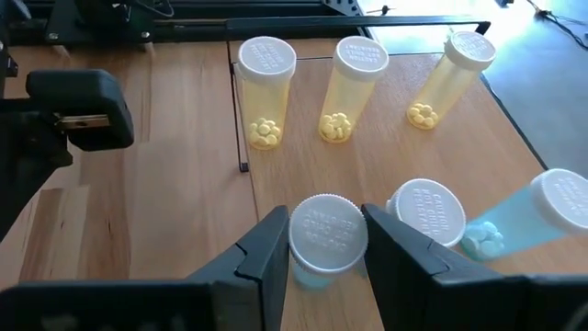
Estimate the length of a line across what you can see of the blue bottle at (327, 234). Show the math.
Real span ~ 2.7 cm
Opposite edges: (321, 194), (334, 276)
Span in the image = sqrt((334 - 321)**2 + (276 - 194)**2) = 83 px
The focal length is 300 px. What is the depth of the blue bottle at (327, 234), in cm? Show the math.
Distance = focal length * real span / span in the image = 300 * 2.7 / 83 = 9.8 cm
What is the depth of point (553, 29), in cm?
212.5
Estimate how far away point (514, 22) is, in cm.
211.8
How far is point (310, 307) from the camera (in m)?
0.139
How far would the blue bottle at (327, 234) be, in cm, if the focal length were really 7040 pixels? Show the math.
Distance = focal length * real span / span in the image = 7040 * 2.7 / 83 = 229.0 cm
